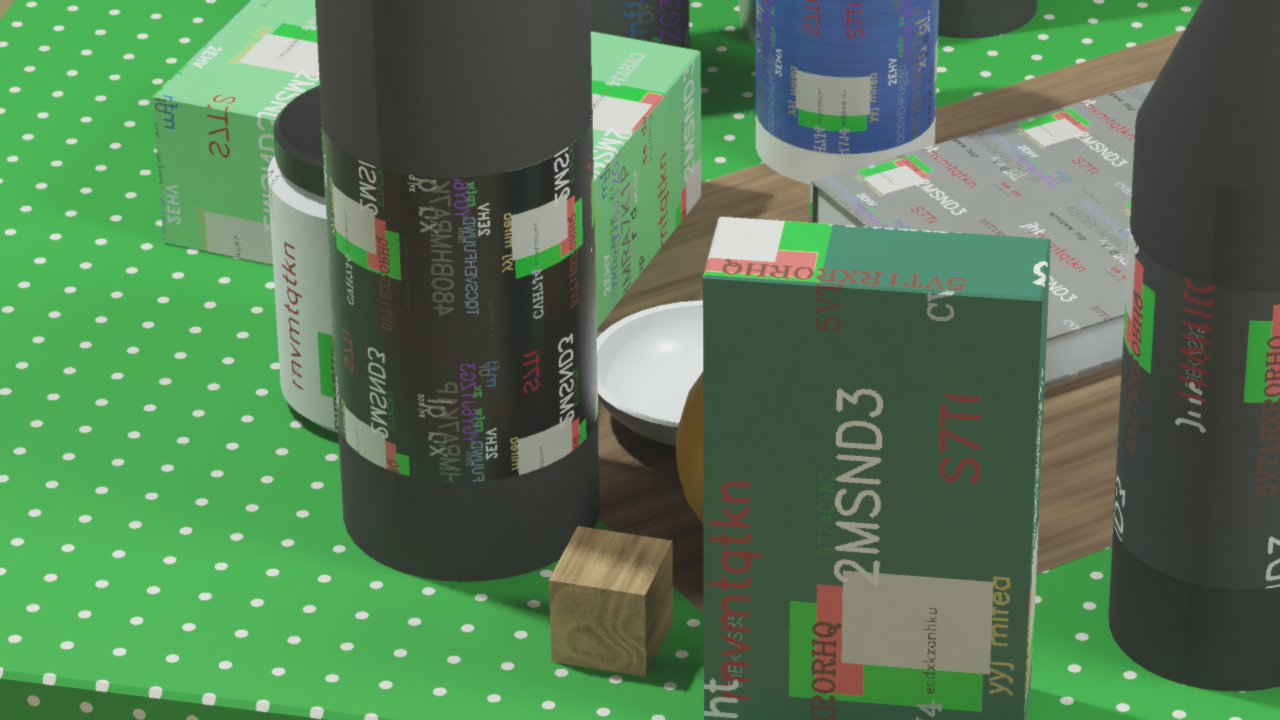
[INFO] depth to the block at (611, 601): 4.7 ft
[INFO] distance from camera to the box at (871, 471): 4.5 ft
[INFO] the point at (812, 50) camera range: 5.5 ft
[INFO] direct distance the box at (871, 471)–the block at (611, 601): 0.4 ft
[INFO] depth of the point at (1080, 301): 5.3 ft
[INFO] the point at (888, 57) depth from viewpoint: 5.5 ft
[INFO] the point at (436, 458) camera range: 4.8 ft
